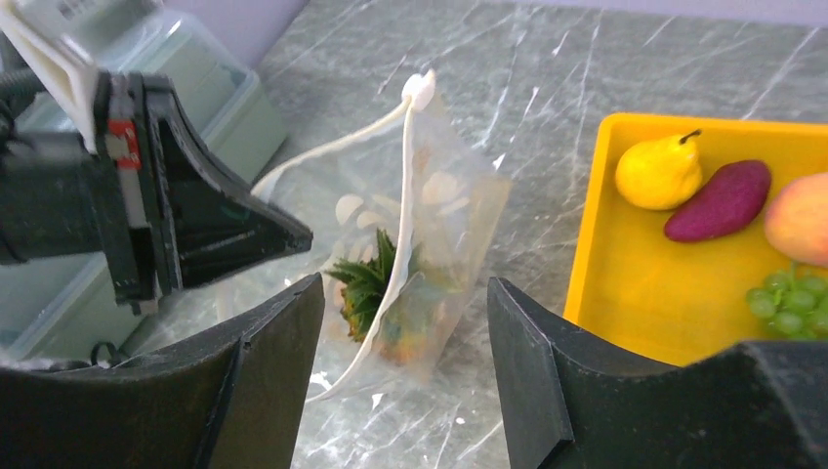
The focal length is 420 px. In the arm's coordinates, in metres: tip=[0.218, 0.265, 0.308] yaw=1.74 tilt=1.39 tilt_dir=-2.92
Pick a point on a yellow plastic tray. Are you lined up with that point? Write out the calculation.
Yellow plastic tray: pixel (656, 288)
Going straight down, the gripper lands at: (510, 401)
Error right in the image ≈ 0.148 m
Error up in the image ≈ 0.094 m
Image right, in the arm's axes = (cos(yaw), sin(yaw)) = (cos(1.74), sin(1.74)) = (-0.168, 0.986)
Image up, in the arm's axes = (-sin(yaw), cos(yaw)) = (-0.986, -0.168)
Move = error right · image right + error up · image up = 0.148 · (-0.168, 0.986) + 0.094 · (-0.986, -0.168) = (-0.118, 0.130) m
Goal = tip + move = (0.218, 0.265) + (-0.118, 0.130) = (0.100, 0.395) m
Length of the move = √((-0.118)² + 0.130²) = 0.176 m
Lined up (within 0.02 m)? 0.176 ≥ 0.02, so no
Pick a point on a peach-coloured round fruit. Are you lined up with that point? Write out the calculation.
Peach-coloured round fruit: pixel (798, 210)
Going straight down, the gripper lands at: (510, 401)
Error right in the image ≈ 0.254 m
Error up in the image ≈ 0.128 m
Image right, in the arm's axes = (cos(yaw), sin(yaw)) = (cos(1.74), sin(1.74)) = (-0.168, 0.986)
Image up, in the arm's axes = (-sin(yaw), cos(yaw)) = (-0.986, -0.168)
Move = error right · image right + error up · image up = 0.254 · (-0.168, 0.986) + 0.128 · (-0.986, -0.168) = (-0.169, 0.229) m
Goal = tip + move = (0.218, 0.265) + (-0.169, 0.229) = (0.049, 0.494) m
Length of the move = √((-0.169)² + 0.229²) = 0.285 m
Lined up (within 0.02 m)? 0.285 ≥ 0.02, so no
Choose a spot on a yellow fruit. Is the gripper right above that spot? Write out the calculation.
Yellow fruit: pixel (659, 168)
Going straight down, the gripper lands at: (510, 401)
Error right in the image ≈ 0.163 m
Error up in the image ≈ 0.185 m
Image right, in the arm's axes = (cos(yaw), sin(yaw)) = (cos(1.74), sin(1.74)) = (-0.168, 0.986)
Image up, in the arm's axes = (-sin(yaw), cos(yaw)) = (-0.986, -0.168)
Move = error right · image right + error up · image up = 0.163 · (-0.168, 0.986) + 0.185 · (-0.986, -0.168) = (-0.210, 0.130) m
Goal = tip + move = (0.218, 0.265) + (-0.210, 0.130) = (0.008, 0.395) m
Length of the move = √((-0.210)² + 0.130²) = 0.247 m
Lined up (within 0.02 m)? 0.247 ≥ 0.02, so no
